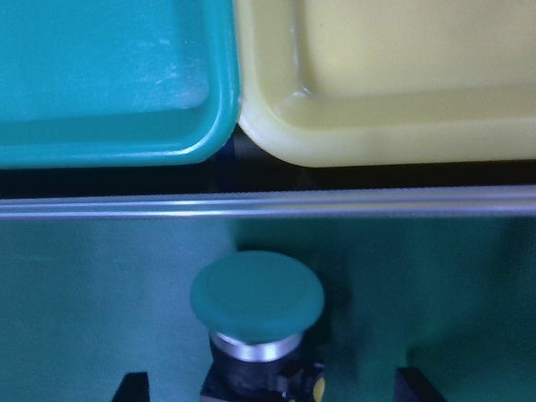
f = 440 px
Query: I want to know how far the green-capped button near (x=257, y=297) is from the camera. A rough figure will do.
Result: 5 inches
